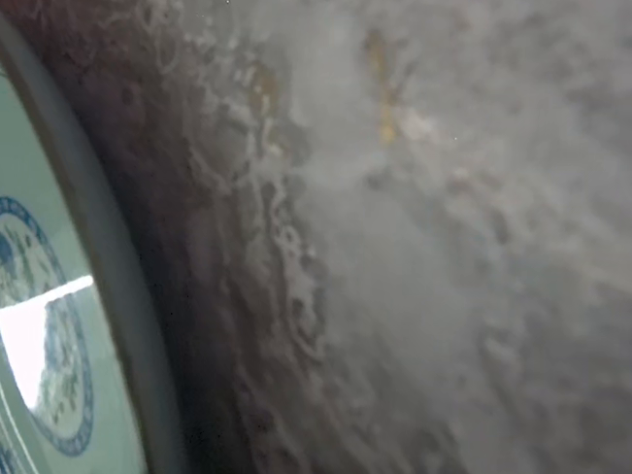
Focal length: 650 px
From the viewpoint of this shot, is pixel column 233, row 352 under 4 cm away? Nope.
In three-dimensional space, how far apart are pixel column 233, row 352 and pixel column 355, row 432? About 2.1 cm.
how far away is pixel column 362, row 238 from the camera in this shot About 7.1 cm.
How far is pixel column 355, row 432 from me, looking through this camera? About 8.0 cm.
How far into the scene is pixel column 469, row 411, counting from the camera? About 6.9 cm.
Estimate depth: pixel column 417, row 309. About 6.9 cm.
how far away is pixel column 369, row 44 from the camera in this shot About 6.3 cm.
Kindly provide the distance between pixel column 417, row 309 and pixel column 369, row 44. About 2.4 cm.
